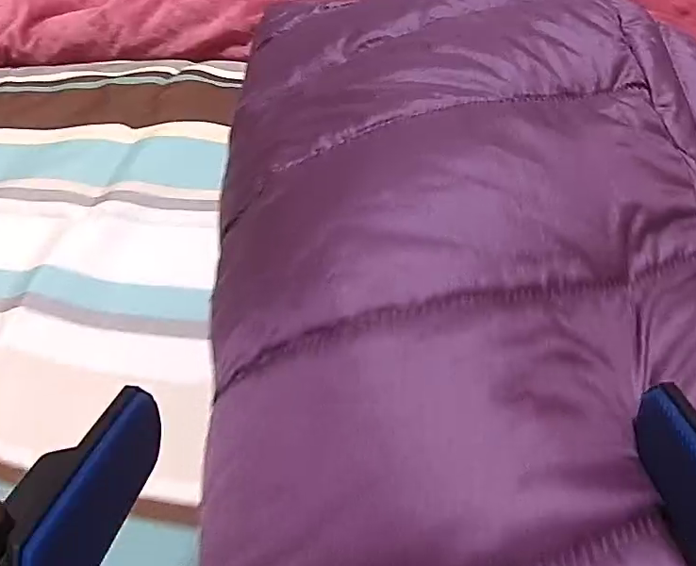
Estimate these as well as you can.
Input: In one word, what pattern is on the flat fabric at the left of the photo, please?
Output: Striped
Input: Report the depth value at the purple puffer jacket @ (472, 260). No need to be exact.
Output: The camera is 0.12 m from the purple puffer jacket @ (472, 260).
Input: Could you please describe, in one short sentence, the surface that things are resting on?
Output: It is a soft fabric surface that looks like a bed covered with a sheet.
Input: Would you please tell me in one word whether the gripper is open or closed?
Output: Open
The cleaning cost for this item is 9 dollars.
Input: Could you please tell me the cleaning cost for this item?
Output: 9 dollars
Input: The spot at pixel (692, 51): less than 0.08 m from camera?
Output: no
